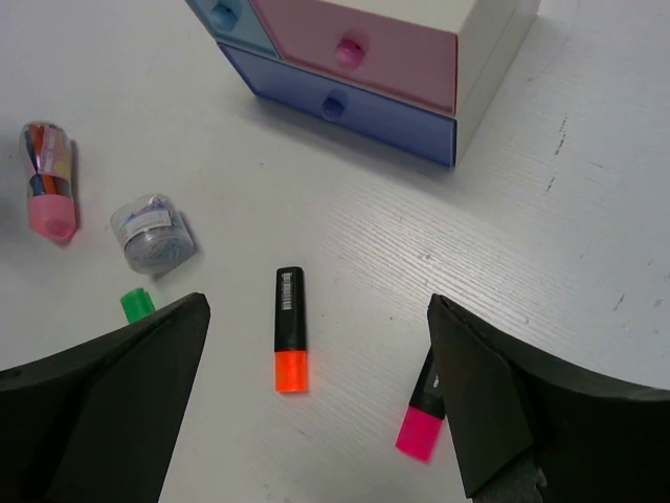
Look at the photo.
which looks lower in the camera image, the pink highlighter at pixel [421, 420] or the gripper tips the pink highlighter at pixel [421, 420]
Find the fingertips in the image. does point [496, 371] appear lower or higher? lower
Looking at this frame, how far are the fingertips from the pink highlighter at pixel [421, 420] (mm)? 195
